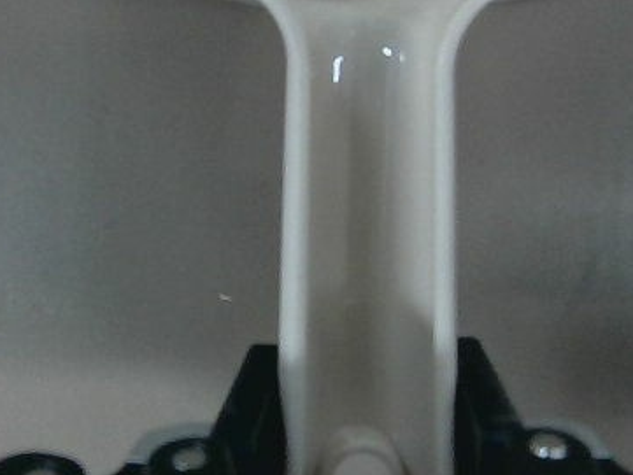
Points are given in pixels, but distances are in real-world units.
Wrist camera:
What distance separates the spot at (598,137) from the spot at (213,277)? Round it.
0.11 meters

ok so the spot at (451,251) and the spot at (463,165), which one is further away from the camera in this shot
the spot at (463,165)

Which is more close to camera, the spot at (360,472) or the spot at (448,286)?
the spot at (448,286)

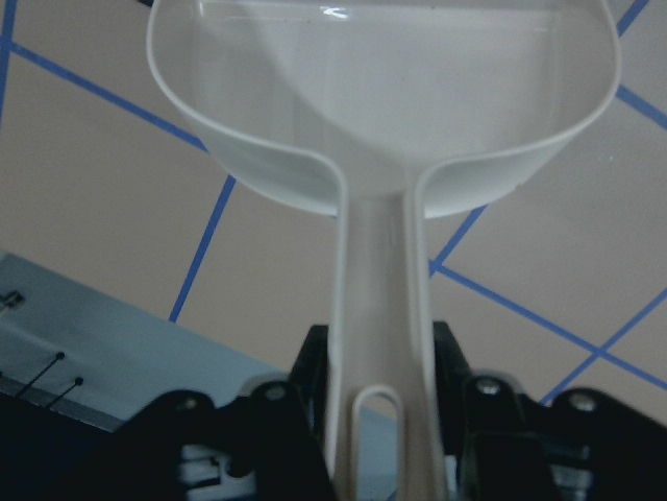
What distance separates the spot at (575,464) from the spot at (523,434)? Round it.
0.02 meters

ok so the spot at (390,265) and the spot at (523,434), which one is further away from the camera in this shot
the spot at (390,265)

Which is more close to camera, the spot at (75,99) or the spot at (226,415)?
the spot at (226,415)

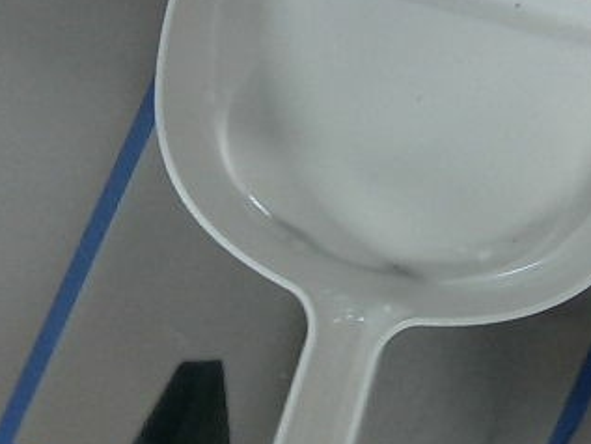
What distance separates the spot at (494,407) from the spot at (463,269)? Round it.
0.07 meters

